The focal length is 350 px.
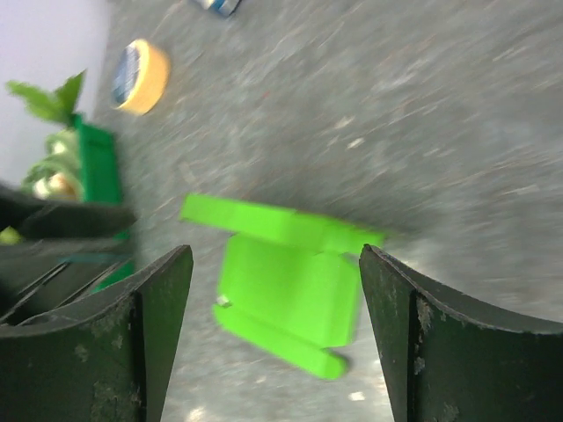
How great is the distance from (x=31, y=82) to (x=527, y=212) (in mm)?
813

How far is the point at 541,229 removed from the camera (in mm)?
204

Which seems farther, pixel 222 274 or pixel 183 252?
pixel 222 274

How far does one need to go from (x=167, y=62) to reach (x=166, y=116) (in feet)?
0.29

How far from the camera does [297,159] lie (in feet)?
1.09

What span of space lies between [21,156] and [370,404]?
74.3 centimetres

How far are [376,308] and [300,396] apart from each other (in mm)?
207

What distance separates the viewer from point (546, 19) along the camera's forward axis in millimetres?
218

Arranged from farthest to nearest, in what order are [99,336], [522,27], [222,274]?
[222,274], [522,27], [99,336]

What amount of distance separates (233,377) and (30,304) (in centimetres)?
20.5

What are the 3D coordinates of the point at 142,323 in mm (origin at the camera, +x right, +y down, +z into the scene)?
(-39, 31, 96)

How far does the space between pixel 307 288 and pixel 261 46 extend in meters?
0.27

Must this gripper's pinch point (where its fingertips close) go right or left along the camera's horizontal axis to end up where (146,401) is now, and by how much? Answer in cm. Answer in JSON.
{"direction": "left", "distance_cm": 3.6}

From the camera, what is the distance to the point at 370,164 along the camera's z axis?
0.925ft

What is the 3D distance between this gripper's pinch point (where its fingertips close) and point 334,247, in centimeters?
14.5

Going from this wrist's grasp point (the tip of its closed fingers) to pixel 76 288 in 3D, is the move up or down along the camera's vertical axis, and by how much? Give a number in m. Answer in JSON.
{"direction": "down", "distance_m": 0.031}

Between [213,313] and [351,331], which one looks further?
[213,313]

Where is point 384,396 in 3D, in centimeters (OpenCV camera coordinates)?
(7.6, 13.4, 24.8)

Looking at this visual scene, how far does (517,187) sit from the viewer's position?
0.705ft

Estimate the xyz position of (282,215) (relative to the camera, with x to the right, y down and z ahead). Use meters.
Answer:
(0.002, 0.003, 0.229)

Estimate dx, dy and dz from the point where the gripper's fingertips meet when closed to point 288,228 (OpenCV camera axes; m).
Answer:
(0.008, -0.007, 0.074)

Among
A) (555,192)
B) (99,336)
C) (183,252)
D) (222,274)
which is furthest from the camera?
(222,274)

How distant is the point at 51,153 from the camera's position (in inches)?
23.27

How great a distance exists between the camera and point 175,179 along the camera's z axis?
0.46m

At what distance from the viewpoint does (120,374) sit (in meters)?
0.08

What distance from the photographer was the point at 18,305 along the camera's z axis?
203mm

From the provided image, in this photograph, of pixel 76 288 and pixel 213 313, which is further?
pixel 213 313
